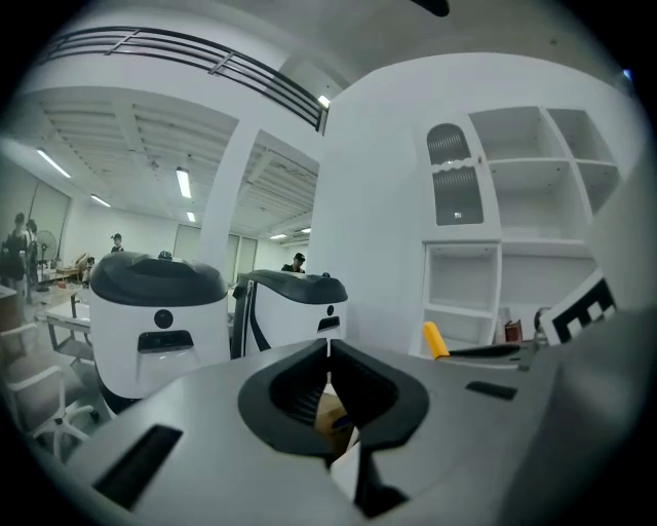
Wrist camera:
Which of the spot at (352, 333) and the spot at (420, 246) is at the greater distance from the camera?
the spot at (352, 333)
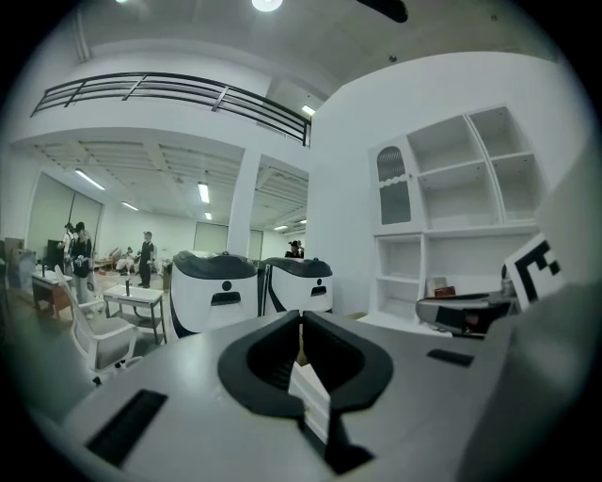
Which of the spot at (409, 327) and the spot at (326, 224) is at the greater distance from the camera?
the spot at (326, 224)
